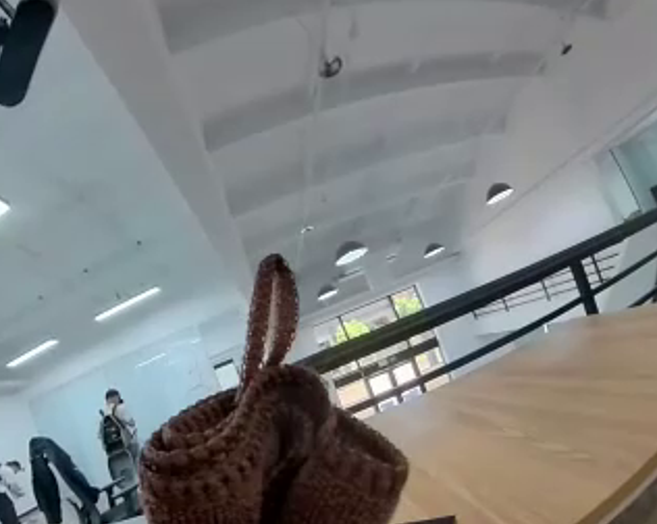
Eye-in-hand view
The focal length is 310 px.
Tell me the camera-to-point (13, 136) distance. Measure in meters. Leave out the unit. 2.00
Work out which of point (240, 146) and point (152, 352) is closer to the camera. point (240, 146)
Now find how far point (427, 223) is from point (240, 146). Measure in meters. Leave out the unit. 6.23
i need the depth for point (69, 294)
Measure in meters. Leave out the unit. 4.57
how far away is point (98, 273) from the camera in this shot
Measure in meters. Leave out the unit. 4.63
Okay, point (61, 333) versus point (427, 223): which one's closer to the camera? point (61, 333)
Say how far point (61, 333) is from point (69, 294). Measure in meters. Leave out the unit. 1.39
